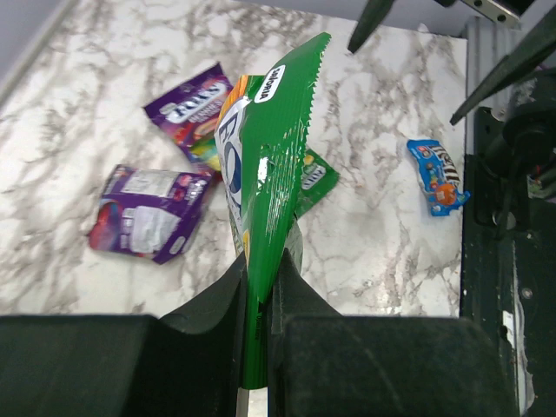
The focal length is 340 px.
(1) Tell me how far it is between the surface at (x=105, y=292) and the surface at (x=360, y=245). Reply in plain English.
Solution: The vector from the surface at (x=105, y=292) to the surface at (x=360, y=245) has a length of 0.324 metres.
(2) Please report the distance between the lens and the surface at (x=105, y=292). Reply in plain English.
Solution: The camera is separated from the surface at (x=105, y=292) by 0.416 metres.
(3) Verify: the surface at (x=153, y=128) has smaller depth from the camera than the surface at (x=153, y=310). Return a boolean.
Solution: False
